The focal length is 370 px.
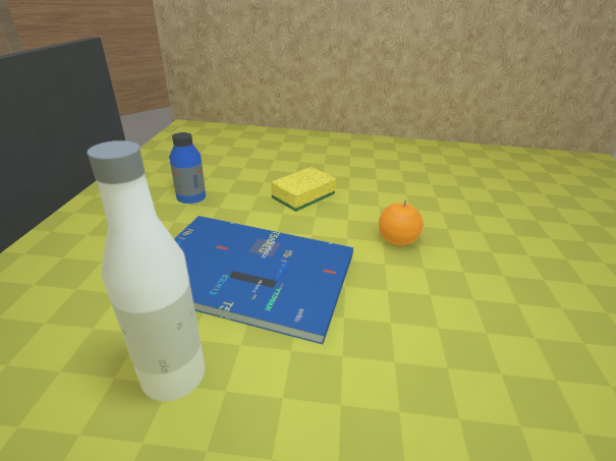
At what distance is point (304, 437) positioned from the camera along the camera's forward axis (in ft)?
1.047

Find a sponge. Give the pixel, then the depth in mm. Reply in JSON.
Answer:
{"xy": [302, 188], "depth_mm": 630}

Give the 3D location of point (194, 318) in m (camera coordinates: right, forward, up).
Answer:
(-0.099, 0.328, -0.077)

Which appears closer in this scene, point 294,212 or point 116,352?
point 116,352

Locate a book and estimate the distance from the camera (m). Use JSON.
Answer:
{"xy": [264, 277], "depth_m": 0.467}

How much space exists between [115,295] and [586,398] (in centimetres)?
43.8

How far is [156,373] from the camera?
0.319 meters

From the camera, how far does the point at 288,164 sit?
791 mm

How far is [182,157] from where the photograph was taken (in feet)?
1.950

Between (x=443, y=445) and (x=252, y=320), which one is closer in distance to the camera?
(x=443, y=445)

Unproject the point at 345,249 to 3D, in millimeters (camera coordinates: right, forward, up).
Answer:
(53, 522, -27)

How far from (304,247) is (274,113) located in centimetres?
55.5

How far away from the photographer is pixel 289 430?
1.060 ft

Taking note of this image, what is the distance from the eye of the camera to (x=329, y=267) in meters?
0.488

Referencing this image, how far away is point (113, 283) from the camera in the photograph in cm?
26.6

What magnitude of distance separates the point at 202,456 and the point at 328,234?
34.7cm

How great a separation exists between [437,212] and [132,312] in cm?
52.3

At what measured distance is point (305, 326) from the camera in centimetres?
40.3

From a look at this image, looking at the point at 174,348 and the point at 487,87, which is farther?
the point at 487,87

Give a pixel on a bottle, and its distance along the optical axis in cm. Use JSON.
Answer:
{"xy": [186, 169], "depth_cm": 60.3}
